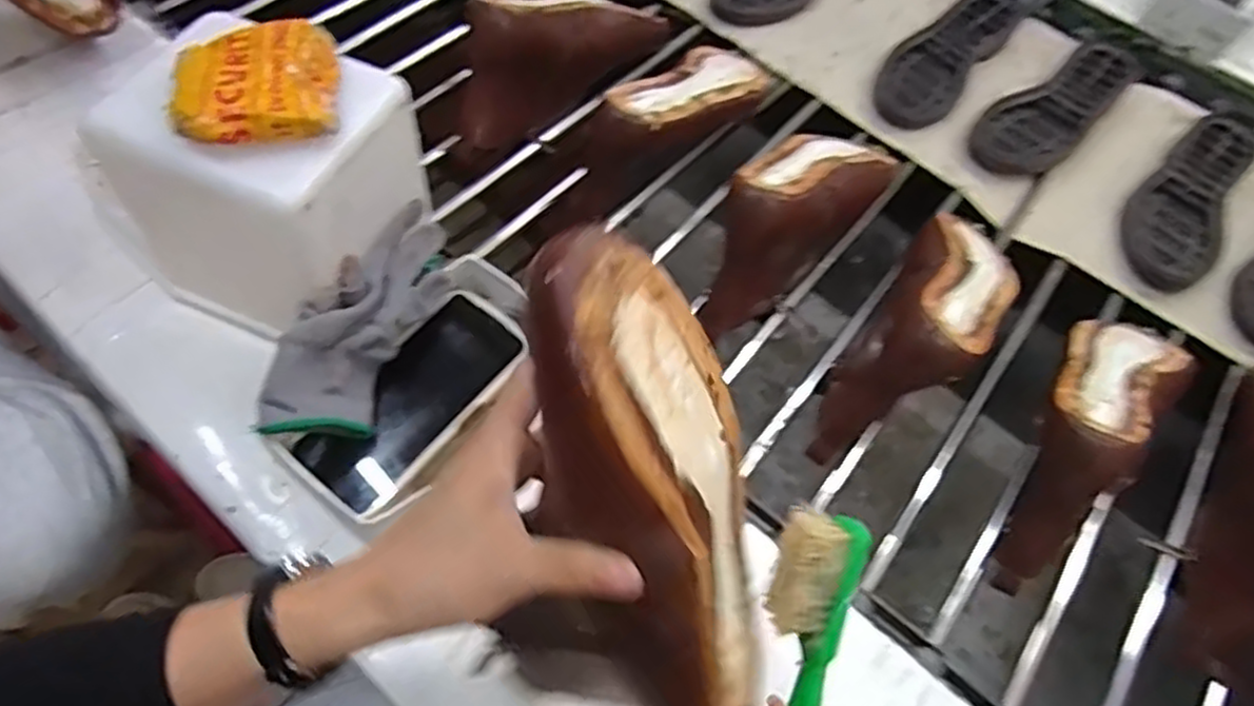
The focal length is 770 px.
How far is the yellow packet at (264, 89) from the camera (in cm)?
44.0
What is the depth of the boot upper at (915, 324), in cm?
61.7
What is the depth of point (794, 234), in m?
0.617
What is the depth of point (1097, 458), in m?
0.539
